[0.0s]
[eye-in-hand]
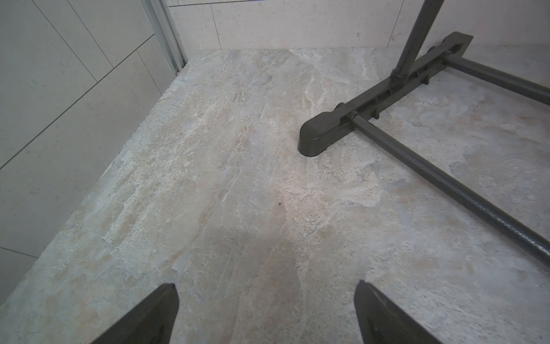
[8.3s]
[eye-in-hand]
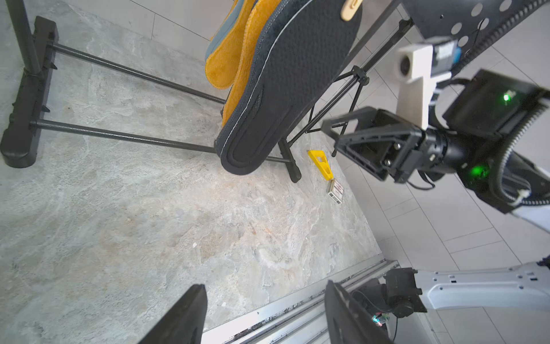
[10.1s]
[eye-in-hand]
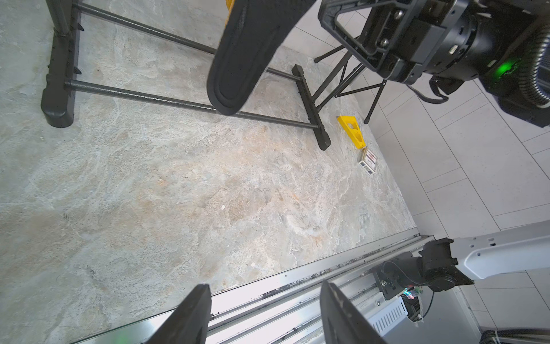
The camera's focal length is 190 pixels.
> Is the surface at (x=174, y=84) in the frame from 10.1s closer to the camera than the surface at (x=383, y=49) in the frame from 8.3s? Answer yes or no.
yes
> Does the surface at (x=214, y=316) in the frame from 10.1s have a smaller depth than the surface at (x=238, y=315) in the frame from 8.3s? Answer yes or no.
yes
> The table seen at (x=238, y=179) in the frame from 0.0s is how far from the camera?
8.2 inches
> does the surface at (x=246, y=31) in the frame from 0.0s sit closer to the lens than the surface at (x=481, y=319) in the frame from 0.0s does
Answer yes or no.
no
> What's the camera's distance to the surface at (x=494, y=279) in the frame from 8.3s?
14.4 inches
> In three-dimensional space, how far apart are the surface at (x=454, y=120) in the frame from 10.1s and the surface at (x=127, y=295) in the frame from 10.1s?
37.5 inches
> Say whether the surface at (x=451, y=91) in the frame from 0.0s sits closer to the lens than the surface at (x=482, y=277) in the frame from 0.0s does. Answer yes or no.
no
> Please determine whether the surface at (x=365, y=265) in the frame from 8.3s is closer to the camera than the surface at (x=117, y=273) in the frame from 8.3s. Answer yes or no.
no
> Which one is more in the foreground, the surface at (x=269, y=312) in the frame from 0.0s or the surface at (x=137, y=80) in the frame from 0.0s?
the surface at (x=269, y=312) in the frame from 0.0s
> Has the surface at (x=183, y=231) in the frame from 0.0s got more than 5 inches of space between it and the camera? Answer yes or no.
yes
